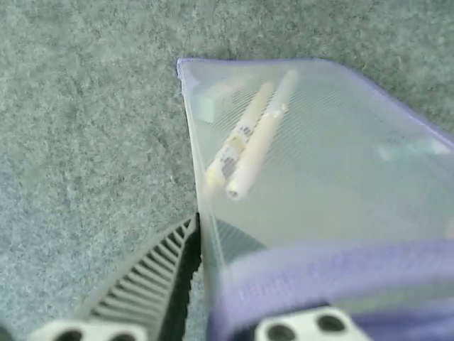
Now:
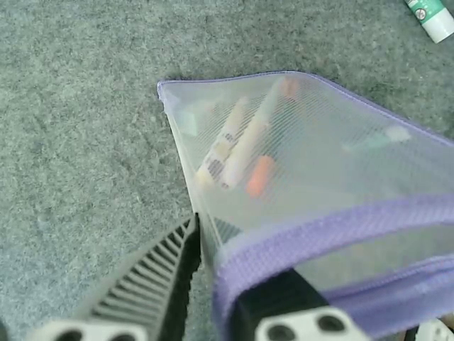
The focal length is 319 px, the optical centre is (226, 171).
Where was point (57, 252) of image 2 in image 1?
[83, 223]
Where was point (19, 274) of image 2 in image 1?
[42, 241]
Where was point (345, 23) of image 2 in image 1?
[413, 12]
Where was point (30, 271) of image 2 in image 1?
[54, 239]
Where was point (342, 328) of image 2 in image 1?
on the gripper
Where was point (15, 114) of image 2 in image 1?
[52, 73]
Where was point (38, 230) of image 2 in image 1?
[66, 199]
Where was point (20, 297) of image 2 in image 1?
[42, 265]
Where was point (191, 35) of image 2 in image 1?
[246, 8]
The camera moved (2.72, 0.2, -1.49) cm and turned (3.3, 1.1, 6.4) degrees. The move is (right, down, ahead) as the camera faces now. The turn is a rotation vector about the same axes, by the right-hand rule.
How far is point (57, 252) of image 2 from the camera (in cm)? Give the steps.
In image 1: (83, 223)
Lens distortion: small
With the camera's turn undone = (83, 223) rotated by (-3.3, -1.1, -6.4) degrees = (82, 259)
Disparity in x = 82 − 57 = 25 px
Pixels from centre = 82 − 226 = -144 px
Depth = (focal length × move right − pixels from centre × move ahead) ÷ disparity = (319 × 2.72 − (-144) × (-1.49)) ÷ 25 = (867.68 − 214.56) ÷ 25 = 653.12 ÷ 25 = 26.1 cm
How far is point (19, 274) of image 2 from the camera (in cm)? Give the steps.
In image 1: (42, 241)
Lens distortion: small
With the camera's turn undone = (42, 241) rotated by (-3.3, -1.1, -6.4) degrees = (41, 283)
Disparity in x = 41 − 19 = 22 px
Pixels from centre = 41 − 226 = -185 px
Depth = (focal length × move right − pixels from centre × move ahead) ÷ disparity = (319 × 2.72 − (-185) × (-1.49)) ÷ 22 = (867.68 − 275.65) ÷ 22 = 592.03 ÷ 22 = 26.9 cm
